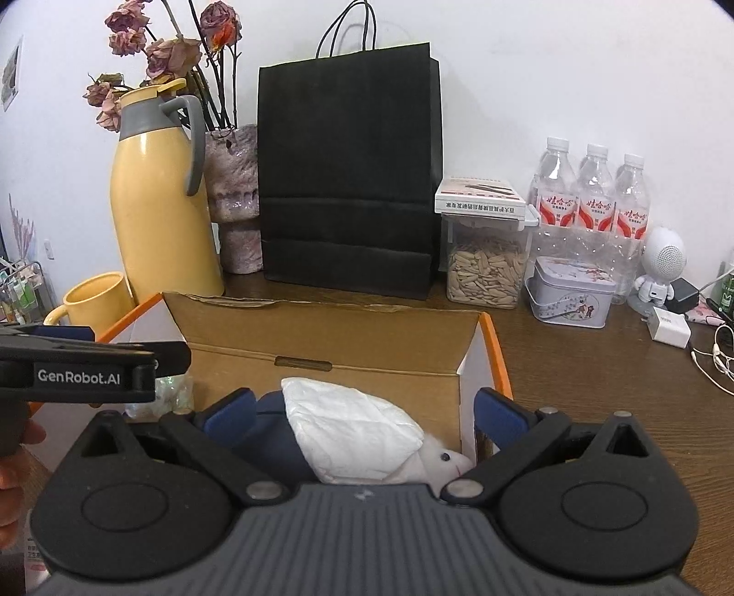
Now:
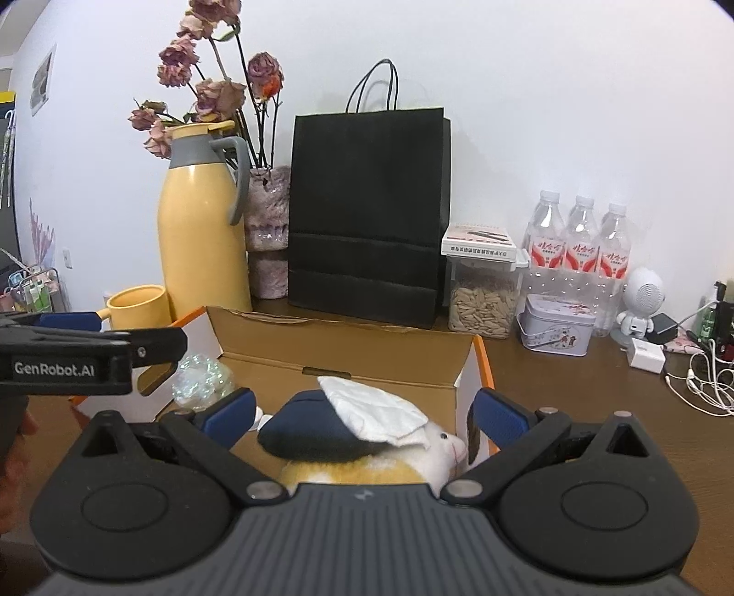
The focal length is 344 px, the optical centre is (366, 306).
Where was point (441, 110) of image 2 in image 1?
[426, 46]
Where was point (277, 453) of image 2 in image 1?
hidden
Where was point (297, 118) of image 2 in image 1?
[261, 70]
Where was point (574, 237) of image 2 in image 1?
[586, 191]
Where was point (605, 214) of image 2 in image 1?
[620, 166]
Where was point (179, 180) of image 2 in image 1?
[130, 151]
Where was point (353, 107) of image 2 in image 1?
[325, 54]
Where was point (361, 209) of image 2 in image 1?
[338, 165]
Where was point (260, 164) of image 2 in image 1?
[223, 125]
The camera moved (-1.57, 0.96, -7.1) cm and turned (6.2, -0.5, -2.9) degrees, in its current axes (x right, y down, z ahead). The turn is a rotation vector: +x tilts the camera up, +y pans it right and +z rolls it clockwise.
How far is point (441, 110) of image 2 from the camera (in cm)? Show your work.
Match in image 1: (426, 46)
Lens distortion: too large to triangulate
Estimated depth ~ 39.6 cm
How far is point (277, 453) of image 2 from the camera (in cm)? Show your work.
Match in image 1: hidden, so can't triangulate
Estimated depth ~ 20.3 cm
